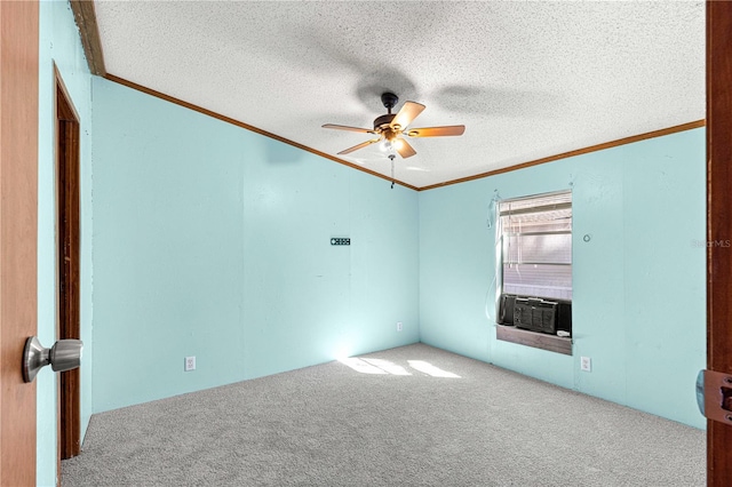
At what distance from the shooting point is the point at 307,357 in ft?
12.6

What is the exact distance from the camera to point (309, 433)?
8.00ft

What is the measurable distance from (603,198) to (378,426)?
101 inches

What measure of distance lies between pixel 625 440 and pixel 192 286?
3.43 metres

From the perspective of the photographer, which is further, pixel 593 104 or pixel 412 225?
pixel 412 225

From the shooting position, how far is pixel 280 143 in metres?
3.68

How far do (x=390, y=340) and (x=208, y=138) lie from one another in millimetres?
3108

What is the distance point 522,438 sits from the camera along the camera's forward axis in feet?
7.79

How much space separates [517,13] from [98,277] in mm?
3223

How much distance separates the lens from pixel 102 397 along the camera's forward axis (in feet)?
8.90

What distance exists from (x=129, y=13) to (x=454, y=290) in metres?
3.84

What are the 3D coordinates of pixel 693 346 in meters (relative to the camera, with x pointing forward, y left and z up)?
(2.49, -2.29, -0.72)

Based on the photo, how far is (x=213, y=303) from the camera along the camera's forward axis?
126 inches

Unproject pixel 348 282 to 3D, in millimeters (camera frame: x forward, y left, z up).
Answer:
(4195, 209, -465)

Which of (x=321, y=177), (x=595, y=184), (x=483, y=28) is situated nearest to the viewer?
(x=483, y=28)

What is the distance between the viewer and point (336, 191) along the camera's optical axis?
4117mm

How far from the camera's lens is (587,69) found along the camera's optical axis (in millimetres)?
2043

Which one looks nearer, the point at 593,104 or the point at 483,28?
the point at 483,28

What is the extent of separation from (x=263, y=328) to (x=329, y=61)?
8.17 ft

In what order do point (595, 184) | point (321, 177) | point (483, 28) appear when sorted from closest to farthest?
1. point (483, 28)
2. point (595, 184)
3. point (321, 177)

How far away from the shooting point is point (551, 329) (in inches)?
131

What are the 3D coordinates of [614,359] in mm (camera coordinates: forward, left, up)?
(2910, -2031, -948)
